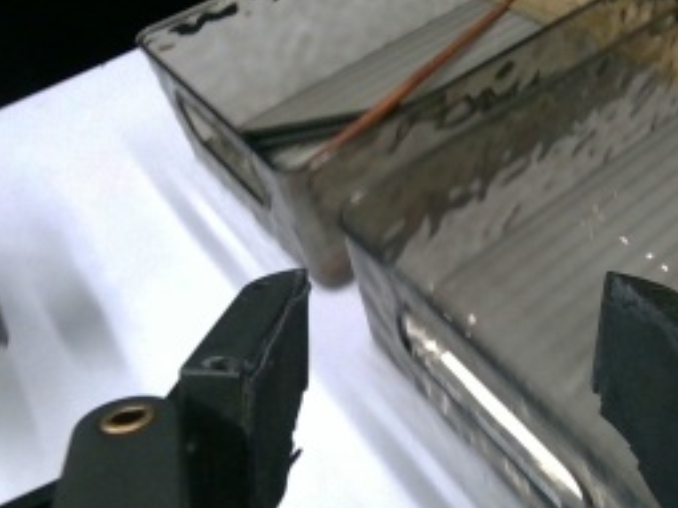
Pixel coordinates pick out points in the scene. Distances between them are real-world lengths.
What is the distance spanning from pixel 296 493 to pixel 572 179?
0.20 meters

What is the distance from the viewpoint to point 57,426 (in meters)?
0.26

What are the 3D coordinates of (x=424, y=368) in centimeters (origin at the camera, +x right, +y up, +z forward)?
(3.1, -4.2, 20.7)

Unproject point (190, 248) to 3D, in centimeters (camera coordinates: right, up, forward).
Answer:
(-7.7, 0.3, 31.3)

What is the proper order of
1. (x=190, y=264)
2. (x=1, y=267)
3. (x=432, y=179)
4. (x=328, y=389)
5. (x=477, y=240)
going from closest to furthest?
1. (x=432, y=179)
2. (x=328, y=389)
3. (x=477, y=240)
4. (x=190, y=264)
5. (x=1, y=267)

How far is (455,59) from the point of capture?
37.9cm

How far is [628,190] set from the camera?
0.918 ft

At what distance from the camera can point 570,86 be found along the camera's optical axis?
23.8 centimetres

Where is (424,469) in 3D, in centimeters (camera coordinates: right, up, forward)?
(3.2, -8.1, 21.2)

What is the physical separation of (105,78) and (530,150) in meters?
0.33

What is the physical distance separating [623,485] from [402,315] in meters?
0.09

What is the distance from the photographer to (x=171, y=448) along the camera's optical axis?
0.203 ft

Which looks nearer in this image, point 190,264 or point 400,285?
point 400,285

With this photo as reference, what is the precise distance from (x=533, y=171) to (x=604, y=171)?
6.0 centimetres

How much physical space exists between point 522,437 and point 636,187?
175 millimetres

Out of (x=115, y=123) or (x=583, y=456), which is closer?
(x=583, y=456)

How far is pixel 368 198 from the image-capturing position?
0.687 ft

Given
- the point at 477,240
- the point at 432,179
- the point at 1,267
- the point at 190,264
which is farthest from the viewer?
the point at 1,267

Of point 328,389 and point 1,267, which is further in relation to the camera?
point 1,267

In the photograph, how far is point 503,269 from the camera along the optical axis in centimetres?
26.4

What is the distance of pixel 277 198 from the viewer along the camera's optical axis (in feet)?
0.81

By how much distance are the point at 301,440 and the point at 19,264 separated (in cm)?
19.9

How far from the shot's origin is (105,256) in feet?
1.06
